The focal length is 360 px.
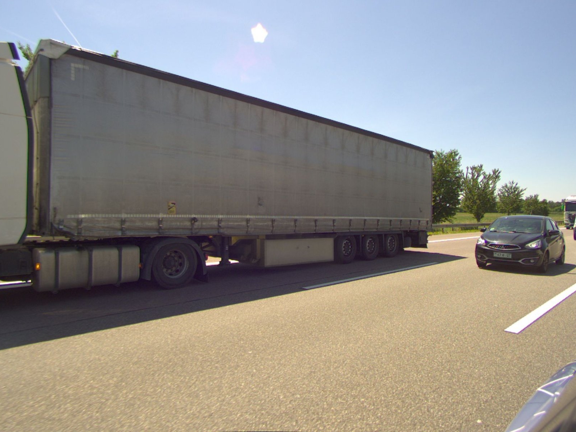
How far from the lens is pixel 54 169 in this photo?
5.45 metres

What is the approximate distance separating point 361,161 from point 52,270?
8.70 m

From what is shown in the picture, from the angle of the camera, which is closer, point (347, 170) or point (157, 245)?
point (157, 245)

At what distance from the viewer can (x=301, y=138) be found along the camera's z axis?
9357 mm

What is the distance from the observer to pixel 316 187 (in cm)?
983

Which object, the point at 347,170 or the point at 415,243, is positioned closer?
the point at 347,170

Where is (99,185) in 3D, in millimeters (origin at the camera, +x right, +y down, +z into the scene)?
(-3220, -507, 5905)

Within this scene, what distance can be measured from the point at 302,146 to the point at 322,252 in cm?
285

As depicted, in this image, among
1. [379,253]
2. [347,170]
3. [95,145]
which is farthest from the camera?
[379,253]

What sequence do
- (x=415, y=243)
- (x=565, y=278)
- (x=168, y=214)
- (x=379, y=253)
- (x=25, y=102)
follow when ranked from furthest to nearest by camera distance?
(x=415, y=243) → (x=379, y=253) → (x=565, y=278) → (x=168, y=214) → (x=25, y=102)

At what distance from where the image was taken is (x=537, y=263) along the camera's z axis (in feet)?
31.9

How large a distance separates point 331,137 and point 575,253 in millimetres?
10811

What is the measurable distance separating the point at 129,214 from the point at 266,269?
4.10m

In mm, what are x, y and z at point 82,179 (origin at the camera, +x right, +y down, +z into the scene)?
(-3440, -591, 5748)

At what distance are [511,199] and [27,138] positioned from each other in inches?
2790

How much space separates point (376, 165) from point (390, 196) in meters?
1.28

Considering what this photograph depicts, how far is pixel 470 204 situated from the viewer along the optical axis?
5215 cm

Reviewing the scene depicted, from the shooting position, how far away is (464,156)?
41653 mm

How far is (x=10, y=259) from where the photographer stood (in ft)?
16.8

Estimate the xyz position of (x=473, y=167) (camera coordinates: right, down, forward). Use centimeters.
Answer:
(2624, -665, 5265)

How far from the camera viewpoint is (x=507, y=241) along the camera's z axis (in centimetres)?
1015

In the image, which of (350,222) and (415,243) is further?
(415,243)

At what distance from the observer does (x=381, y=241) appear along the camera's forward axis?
12.3 metres
